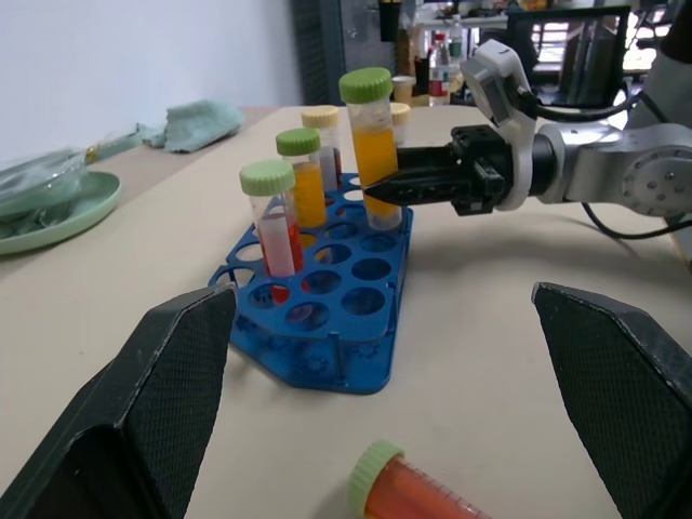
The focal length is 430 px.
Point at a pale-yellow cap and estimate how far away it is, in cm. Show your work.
Location: (316, 116)
Endpoints: (302, 119), (337, 115)
Span in the image = √((337 − 302)² + (119 − 115)²) = 35 px
Real span ≈ 3.4 cm
Depth = focal length × real span / span in the image = 430 × 3.4 / 35 = 41.8 cm
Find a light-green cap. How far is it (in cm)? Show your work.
Location: (265, 177)
Endpoints: (240, 180), (294, 175)
Span in the image = √((294 − 240)² + (180 − 175)²) = 54 px
Real span ≈ 3.5 cm
Depth = focal length × real span / span in the image = 430 × 3.5 / 54 = 27.9 cm
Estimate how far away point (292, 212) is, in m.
0.29
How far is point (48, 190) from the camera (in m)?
0.48
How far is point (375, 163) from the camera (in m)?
0.33
